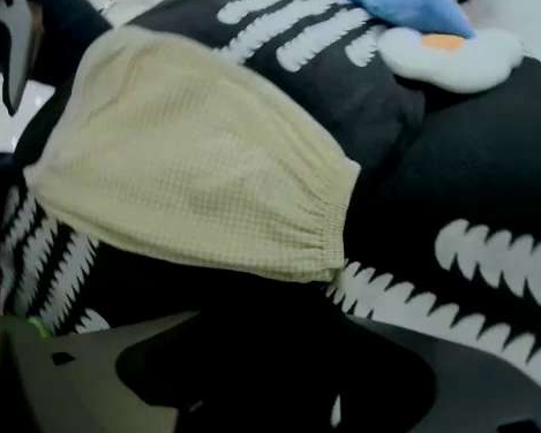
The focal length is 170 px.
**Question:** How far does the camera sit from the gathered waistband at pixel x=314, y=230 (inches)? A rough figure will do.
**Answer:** The camera is 5 inches from the gathered waistband at pixel x=314, y=230.

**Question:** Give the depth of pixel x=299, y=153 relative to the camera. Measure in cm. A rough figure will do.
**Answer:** Roughly 14 centimetres from the viewpoint.

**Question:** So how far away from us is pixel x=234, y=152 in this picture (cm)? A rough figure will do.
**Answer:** Depth: 13 centimetres.

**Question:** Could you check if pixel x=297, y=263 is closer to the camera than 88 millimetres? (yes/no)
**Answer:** No

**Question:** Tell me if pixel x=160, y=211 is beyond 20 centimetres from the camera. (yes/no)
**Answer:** No

